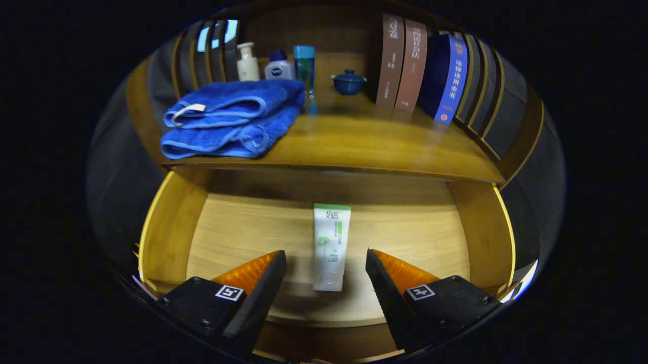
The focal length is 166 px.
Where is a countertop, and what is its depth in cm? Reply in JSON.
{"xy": [364, 146], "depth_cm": 16.8}
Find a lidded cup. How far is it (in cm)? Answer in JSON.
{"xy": [348, 82], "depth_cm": 25.4}
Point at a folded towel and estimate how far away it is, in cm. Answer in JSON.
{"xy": [232, 119], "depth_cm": 13.4}
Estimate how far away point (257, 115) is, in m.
0.14
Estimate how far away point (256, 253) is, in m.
0.20
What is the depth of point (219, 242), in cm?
20.7
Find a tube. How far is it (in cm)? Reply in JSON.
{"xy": [330, 245], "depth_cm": 20.9}
